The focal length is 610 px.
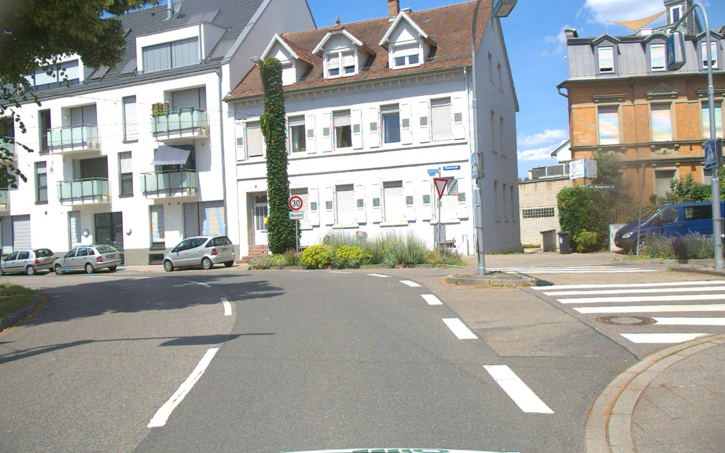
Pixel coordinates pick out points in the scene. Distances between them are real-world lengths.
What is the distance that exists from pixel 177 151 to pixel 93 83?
939cm

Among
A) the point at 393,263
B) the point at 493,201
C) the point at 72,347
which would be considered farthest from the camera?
the point at 493,201

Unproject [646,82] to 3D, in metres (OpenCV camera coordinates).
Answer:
(13.86, -6.68, 30.35)

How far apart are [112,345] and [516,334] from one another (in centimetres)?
525

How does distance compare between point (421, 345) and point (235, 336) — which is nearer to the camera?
point (421, 345)

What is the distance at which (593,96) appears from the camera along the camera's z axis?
30.5 metres

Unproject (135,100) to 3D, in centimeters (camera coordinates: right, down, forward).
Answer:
(-1370, -683, 3583)

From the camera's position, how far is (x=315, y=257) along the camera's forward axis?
23.6 meters

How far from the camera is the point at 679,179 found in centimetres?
3027

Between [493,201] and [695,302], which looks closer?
[695,302]

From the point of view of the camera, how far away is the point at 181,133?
33071 mm

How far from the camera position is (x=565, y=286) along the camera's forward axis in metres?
12.4

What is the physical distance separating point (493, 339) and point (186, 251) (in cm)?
2471

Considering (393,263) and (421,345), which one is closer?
(421,345)

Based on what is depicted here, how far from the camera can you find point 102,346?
7.91 metres

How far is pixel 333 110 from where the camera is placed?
30970mm

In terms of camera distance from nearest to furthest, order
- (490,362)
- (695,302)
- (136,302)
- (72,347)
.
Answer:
1. (490,362)
2. (72,347)
3. (695,302)
4. (136,302)

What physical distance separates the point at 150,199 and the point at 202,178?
3.14 meters

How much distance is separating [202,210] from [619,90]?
22817mm

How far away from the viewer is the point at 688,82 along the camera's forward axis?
100ft

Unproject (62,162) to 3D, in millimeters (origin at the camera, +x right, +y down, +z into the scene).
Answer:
(-18837, -3517, 37589)

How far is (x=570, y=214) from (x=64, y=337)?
22.3 meters

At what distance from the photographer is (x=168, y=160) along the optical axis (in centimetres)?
3314
